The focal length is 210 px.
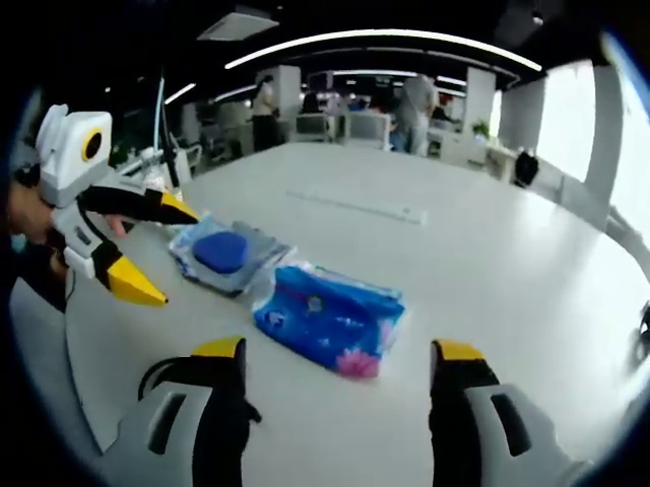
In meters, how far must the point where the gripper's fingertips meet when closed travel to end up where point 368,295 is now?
0.072

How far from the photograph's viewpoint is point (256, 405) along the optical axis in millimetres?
134

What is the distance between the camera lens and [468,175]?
2.170 feet

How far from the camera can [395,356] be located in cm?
17.5

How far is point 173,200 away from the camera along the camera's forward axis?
17.2cm

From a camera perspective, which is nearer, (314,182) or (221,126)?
(314,182)

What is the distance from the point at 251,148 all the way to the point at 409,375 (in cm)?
443.7

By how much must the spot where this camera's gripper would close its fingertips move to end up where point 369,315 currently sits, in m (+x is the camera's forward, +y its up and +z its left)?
(0.057, -0.006, -0.019)

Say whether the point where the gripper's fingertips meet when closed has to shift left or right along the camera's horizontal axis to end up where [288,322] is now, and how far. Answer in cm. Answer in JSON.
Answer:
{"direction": "left", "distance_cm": 5.5}

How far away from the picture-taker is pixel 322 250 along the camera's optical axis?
0.302 meters

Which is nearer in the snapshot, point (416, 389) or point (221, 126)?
point (416, 389)

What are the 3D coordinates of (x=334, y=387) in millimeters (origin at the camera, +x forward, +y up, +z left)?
(153, -118, 0)

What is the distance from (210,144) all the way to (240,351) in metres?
4.903

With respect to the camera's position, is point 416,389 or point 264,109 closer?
point 416,389

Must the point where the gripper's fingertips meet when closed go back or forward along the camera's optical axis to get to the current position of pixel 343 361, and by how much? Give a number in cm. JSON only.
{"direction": "forward", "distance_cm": 3.1}

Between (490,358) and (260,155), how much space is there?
958 millimetres

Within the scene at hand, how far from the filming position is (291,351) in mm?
180

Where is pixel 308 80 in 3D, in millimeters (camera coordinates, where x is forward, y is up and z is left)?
(2748, 2736, 443)

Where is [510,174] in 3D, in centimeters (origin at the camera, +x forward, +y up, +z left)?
(249.8, 119.0, -285.7)

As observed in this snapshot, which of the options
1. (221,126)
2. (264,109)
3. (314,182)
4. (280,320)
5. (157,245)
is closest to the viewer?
(280,320)

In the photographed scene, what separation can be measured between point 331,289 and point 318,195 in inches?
11.69

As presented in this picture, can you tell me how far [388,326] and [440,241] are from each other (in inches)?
8.22

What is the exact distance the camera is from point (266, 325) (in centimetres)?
19.1

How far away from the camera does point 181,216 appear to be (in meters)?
0.178

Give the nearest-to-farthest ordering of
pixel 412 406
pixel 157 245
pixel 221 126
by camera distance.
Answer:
pixel 412 406, pixel 157 245, pixel 221 126

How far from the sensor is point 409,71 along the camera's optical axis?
147.51 inches

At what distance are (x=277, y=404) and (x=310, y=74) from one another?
12.780 ft
